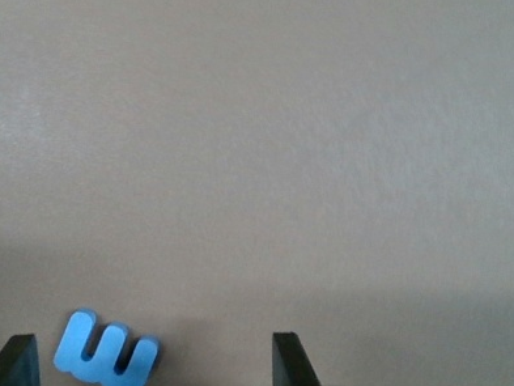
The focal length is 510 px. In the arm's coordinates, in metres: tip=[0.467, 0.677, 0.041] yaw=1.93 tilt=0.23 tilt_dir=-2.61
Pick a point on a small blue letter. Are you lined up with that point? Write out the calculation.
Small blue letter: at (97, 365)
Where the gripper would land: (165, 322)
Error right in the image ≈ -0.026 m
Error up in the image ≈ -0.014 m
Image right, in the arm's axes = (cos(yaw), sin(yaw)) = (cos(1.93), sin(1.93)) = (-0.352, 0.936)
Image up, in the arm's axes = (-sin(yaw), cos(yaw)) = (-0.936, -0.352)
Move = error right * image right + error up * image up = -0.026 * (-0.352, 0.936) + (-0.014) * (-0.936, -0.352) = (0.022, -0.019) m
Goal = tip + move = (0.467, 0.677) + (0.022, -0.019) = (0.489, 0.658) m
Distance to move = sqrt(0.022^2 + (-0.019)^2) = 0.029 m
Lined up (within 0.02 m)? 0.029 >= 0.02, so no
